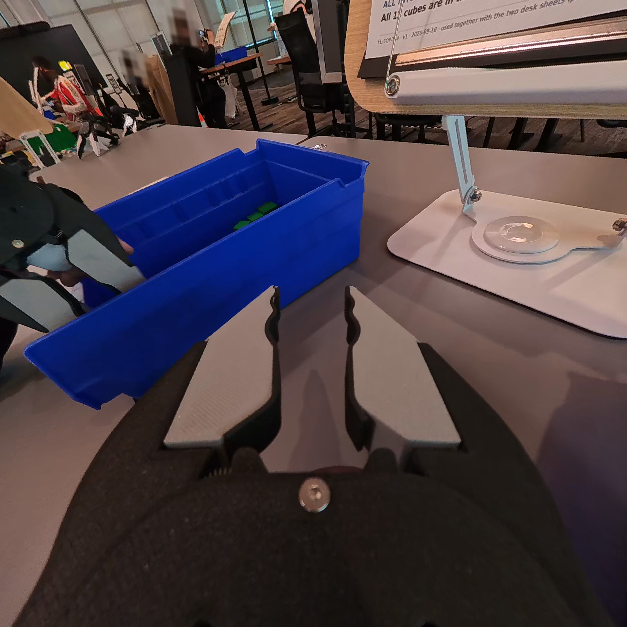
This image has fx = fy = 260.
Which of these is closer to the viewer: the grey table located at [483, 346] or the point at [360, 121]? Answer in JSON. Answer: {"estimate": "grey table located at [483, 346]"}
how far is it the point at [314, 344] to the blue box located at [237, 288]
(Unit: centimeters) Answer in JSON. Answer: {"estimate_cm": 8.3}
In this image, is the blue box located at [237, 288] over 10 cm away from the camera? Answer in JSON. Answer: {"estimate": true}
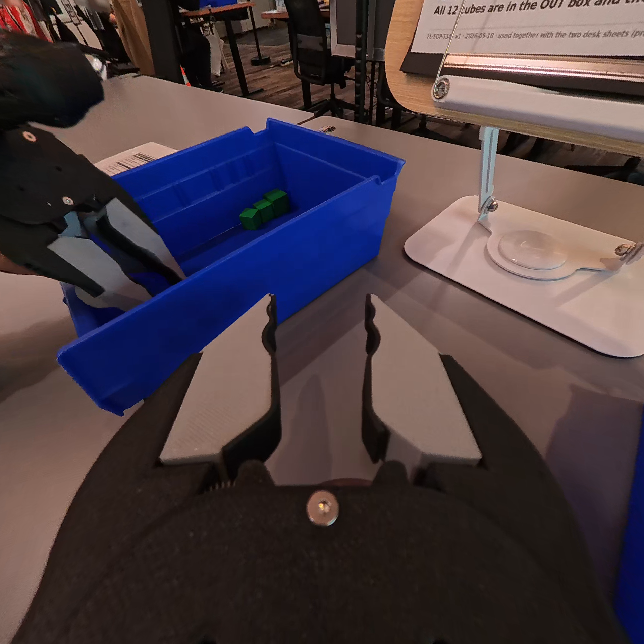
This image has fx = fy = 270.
Which of these is closer to the viewer: the point at [325, 587] or the blue box located at [279, 272]? Answer in JSON. Answer: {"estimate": "point at [325, 587]"}
how far is it the grey table located at [406, 288] to the blue box located at [279, 272]
(Unit: centimeters) Answer in JSON. Answer: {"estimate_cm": 13.9}
In this image, is the grey table located at [406, 288] over 20 cm away from the camera? Answer in JSON. Answer: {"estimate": true}
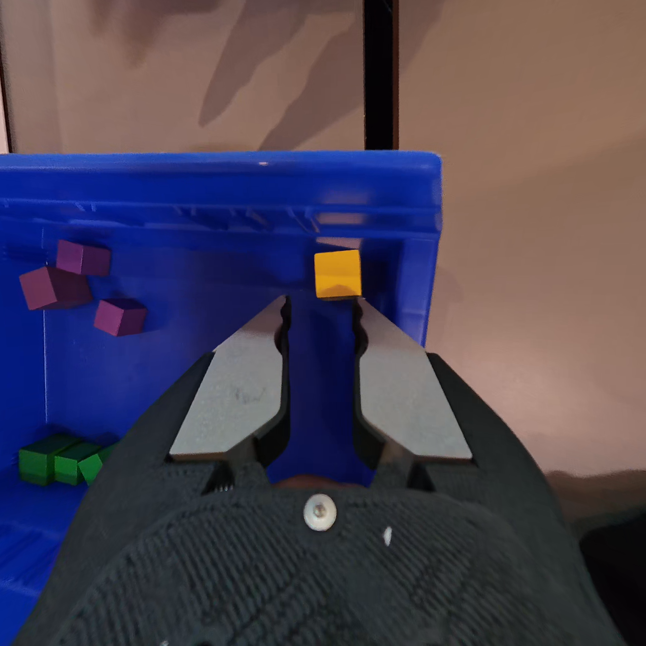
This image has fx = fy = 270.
Which of these is closer to the viewer: the blue box located at [209, 181] or the yellow cube located at [337, 274]? Answer in JSON. Answer: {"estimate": "blue box"}
how far is it the blue box located at [209, 181] to the point at [40, 501]
(Unit: centimeters) Answer in JSON. Answer: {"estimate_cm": 25.6}
In this image, is the point at [476, 25] over 40 cm away from the camera? Answer in JSON. Answer: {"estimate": false}
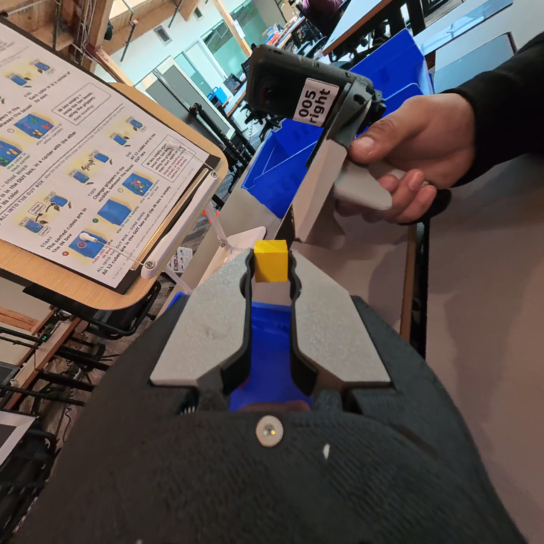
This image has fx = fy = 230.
Which of these is closer to the viewer: the yellow cube located at [270, 265] or the point at [464, 309]? Answer in JSON. Answer: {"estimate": "yellow cube located at [270, 265]"}
how far is it the point at [499, 56] to the yellow cube located at [270, 265]
(Unit: centimeters) Answer in JSON. Answer: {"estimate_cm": 49.6}
In this image, is the point at [335, 434] over 2.3 cm away from the camera? Answer in JSON. Answer: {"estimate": true}
